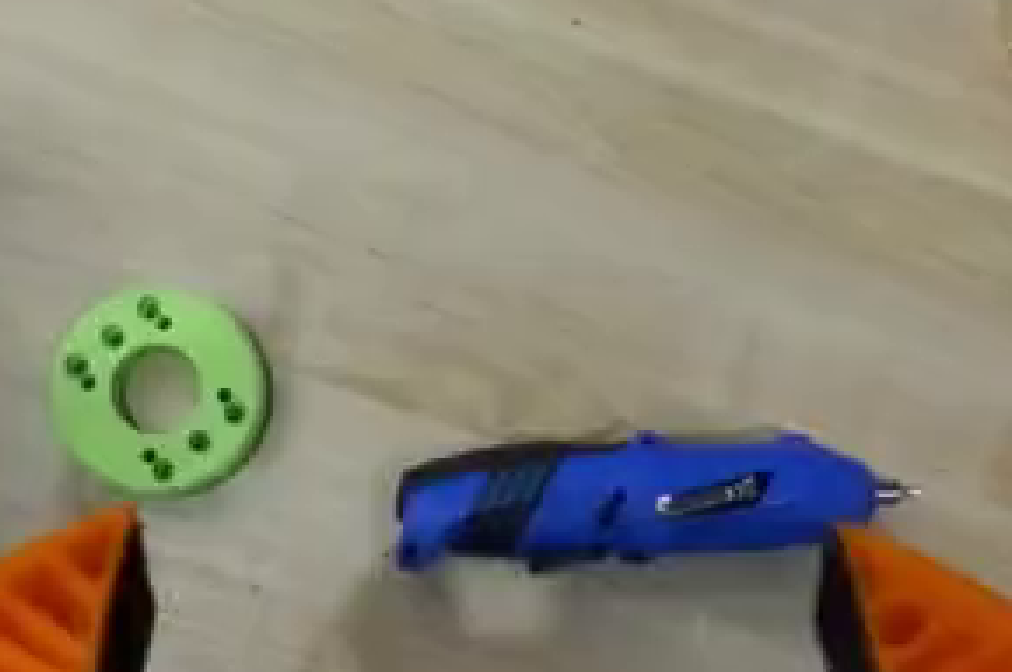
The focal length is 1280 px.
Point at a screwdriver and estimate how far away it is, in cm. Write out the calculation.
Position in the image: (635, 498)
Opposite edges: (398, 517), (883, 479)
Apparent size = √((883 − 398)² + (517 − 479)²) = 486 px
Real size ≈ 20.1 cm
Depth = focal length × real size ÷ apparent size = 1280 × 20.1 ÷ 486 = 52.9 cm
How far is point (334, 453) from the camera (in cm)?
55.8
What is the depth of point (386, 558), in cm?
55.7
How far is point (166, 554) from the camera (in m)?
0.551
